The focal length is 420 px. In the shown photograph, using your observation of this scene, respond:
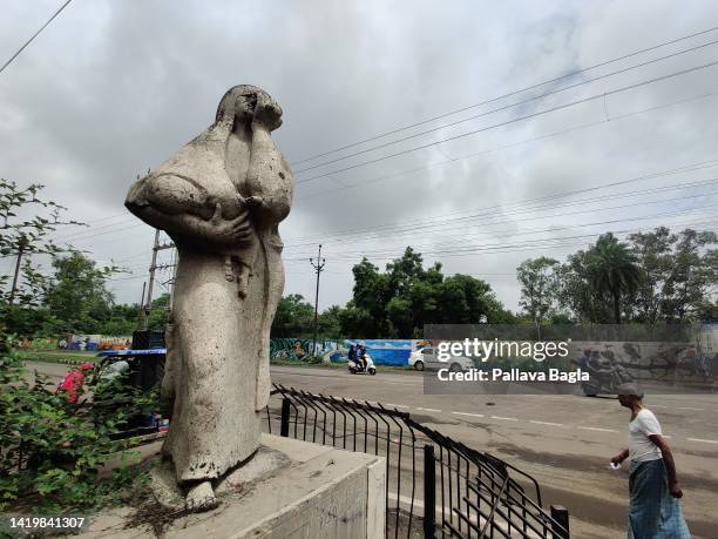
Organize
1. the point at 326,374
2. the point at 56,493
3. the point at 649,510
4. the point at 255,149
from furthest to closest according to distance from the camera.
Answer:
the point at 326,374 > the point at 649,510 > the point at 255,149 > the point at 56,493

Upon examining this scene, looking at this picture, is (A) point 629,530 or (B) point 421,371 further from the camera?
(B) point 421,371

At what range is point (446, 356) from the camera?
2325 centimetres

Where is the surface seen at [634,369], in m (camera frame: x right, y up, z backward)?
(14.18, -5.14, -21.62)

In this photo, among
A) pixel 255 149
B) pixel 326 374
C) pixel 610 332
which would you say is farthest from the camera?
pixel 610 332

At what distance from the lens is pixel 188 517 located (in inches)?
79.5

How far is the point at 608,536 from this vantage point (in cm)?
405

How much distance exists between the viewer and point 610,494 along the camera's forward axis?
202 inches

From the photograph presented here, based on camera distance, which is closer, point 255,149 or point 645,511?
point 255,149

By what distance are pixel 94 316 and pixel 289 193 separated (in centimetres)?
153

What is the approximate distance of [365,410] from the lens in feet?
11.8

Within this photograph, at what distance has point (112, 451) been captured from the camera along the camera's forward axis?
2.29 metres

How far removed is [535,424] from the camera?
922cm

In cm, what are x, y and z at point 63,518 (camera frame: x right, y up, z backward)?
(-138, -116, -196)

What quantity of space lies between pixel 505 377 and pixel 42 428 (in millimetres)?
16991

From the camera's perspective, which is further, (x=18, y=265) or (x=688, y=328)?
(x=688, y=328)

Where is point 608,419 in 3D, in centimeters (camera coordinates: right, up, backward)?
(593, -357, -998)

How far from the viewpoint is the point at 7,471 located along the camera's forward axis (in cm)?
224

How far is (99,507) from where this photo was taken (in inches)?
82.3

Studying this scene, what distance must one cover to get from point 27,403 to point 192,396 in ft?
2.56

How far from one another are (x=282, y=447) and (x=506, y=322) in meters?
42.3

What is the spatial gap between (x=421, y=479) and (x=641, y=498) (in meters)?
2.66

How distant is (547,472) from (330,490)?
480 centimetres
